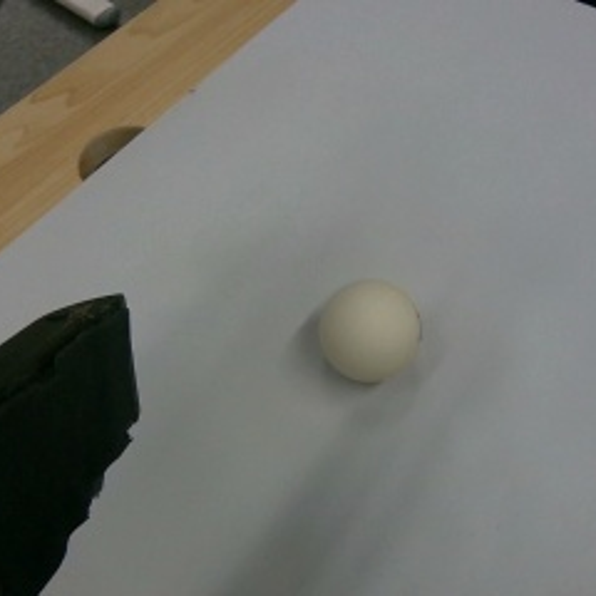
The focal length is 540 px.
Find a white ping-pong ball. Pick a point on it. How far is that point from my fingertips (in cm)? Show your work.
Where the fingertips would meet: pixel (396, 334), depth ≈ 11.4 cm
White ping-pong ball: pixel (371, 316), depth ≈ 19.8 cm
Ahead = object depth - fingertip depth = 19.8 - 11.4 = 8.4 cm
Right of the fingertips ≈ -0.2 cm
Down from the fingertips ≈ -0.1 cm
Distance = sqrt(ahead^2 + right^2 + down^2) = sqrt(8.4^2 + (-0.2)^2 + (-0.1)^2) = 8.4 cm
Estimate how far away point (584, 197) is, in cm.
27.3
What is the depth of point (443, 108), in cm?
30.1
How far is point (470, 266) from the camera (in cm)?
25.3
